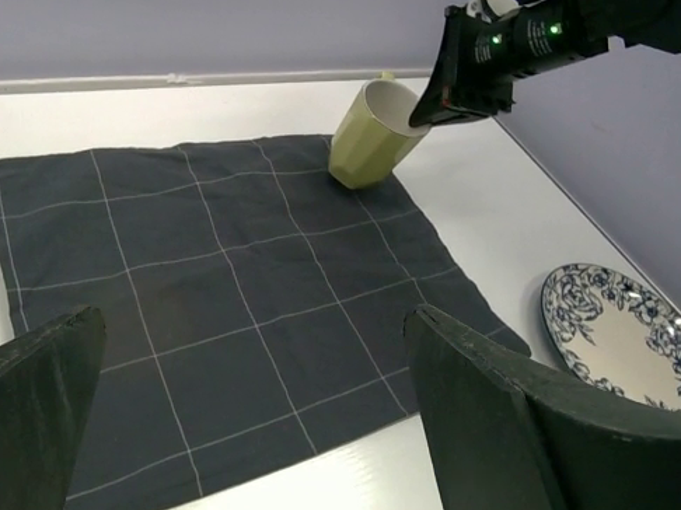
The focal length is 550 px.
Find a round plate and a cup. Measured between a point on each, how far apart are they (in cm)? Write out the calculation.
Round plate: pixel (625, 342), depth ≈ 61.9 cm
Cup: pixel (376, 136), depth ≈ 57.3 cm
Gap across the image ≈ 36.9 cm
Depth gap = 61.9 - 57.3 = 4.6 cm
Straight-line distance = √(gap across the image² + depth gap²) = √(36.9² + 4.6²) = 37.2 cm
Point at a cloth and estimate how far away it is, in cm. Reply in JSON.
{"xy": [254, 286], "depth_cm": 53.0}
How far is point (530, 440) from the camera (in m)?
0.079
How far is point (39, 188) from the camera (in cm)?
53.0
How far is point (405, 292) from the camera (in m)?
0.583
